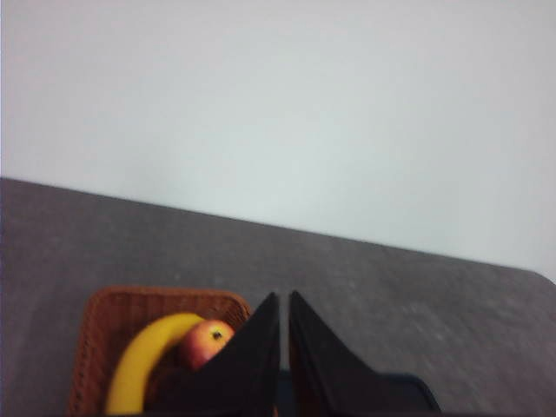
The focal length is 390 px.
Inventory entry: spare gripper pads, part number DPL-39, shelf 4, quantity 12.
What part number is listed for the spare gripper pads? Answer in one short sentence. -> The part number is DPL-39.
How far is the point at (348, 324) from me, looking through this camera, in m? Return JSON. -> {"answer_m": 0.674}
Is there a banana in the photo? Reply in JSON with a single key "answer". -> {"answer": "yes"}
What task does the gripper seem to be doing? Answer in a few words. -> Picking or placing fruit
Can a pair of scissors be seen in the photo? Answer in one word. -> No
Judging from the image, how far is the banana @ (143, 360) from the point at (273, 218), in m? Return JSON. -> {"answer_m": 0.479}
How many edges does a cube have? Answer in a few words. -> Twelve edges
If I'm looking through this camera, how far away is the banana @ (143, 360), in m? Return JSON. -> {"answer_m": 0.427}
